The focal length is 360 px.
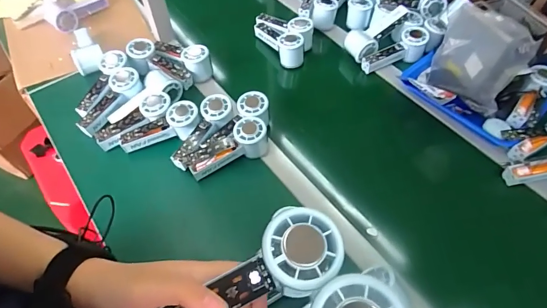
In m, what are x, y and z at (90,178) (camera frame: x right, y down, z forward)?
(-0.365, 0.049, 0.717)

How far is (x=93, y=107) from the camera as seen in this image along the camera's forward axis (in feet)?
2.280

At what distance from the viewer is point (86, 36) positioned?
82.9 centimetres

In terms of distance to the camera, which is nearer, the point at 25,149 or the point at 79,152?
the point at 79,152

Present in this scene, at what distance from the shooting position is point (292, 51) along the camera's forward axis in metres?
0.769

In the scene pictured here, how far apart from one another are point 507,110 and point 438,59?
0.546ft

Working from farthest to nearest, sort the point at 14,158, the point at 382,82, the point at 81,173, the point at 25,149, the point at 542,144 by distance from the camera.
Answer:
the point at 14,158, the point at 25,149, the point at 382,82, the point at 81,173, the point at 542,144

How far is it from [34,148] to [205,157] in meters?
0.539

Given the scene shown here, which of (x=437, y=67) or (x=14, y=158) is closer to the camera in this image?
(x=437, y=67)

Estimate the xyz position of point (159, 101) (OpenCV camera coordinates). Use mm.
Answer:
(-214, -98, 672)

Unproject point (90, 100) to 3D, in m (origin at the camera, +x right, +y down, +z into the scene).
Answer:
(-0.360, -0.106, 0.707)

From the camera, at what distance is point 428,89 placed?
0.663 meters

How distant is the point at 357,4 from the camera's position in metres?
0.843

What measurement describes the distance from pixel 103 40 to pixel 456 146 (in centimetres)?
85.3

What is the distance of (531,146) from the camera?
2.102 feet

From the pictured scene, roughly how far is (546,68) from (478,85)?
0.164 m

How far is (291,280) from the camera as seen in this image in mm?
247

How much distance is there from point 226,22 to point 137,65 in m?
1.143

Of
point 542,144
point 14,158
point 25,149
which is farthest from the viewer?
point 14,158

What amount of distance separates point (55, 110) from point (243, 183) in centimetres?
43.1

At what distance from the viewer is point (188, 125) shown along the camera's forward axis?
663mm

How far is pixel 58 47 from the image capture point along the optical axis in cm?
83.5

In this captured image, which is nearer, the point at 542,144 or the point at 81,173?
the point at 542,144
